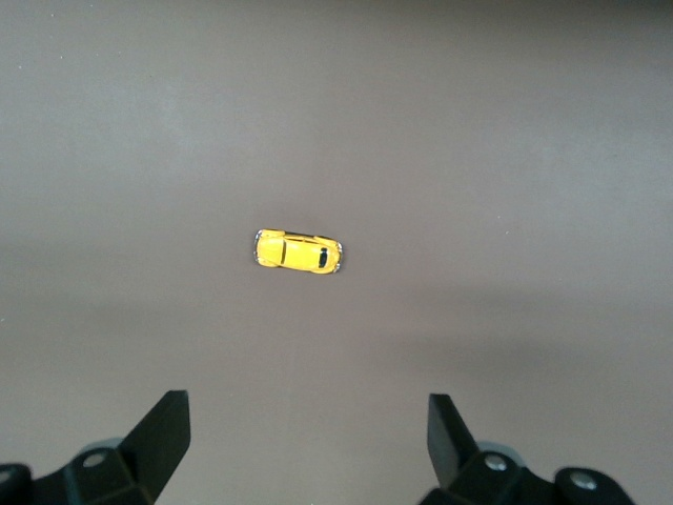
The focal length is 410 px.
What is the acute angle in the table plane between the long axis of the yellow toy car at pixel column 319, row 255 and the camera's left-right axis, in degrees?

8

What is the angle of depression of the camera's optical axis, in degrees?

82

